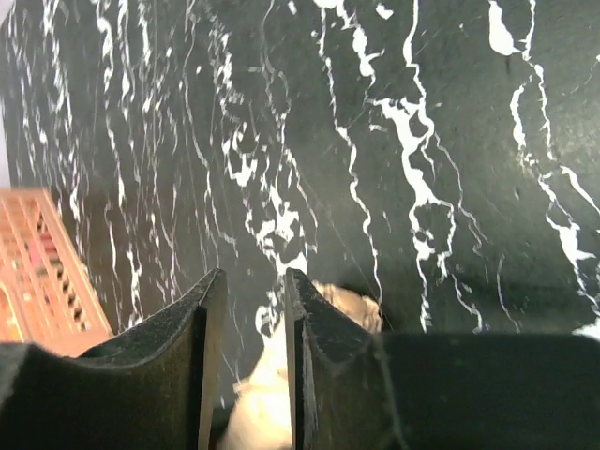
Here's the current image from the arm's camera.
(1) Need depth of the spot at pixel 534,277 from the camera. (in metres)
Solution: 0.19 m.
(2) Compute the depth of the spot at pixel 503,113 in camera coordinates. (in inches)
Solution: 8 in.
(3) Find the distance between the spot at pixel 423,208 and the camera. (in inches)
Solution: 9 in.
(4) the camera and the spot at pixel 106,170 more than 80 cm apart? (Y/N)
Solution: N.
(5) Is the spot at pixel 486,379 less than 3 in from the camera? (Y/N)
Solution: Y.
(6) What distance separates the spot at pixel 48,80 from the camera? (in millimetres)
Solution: 539 mm.
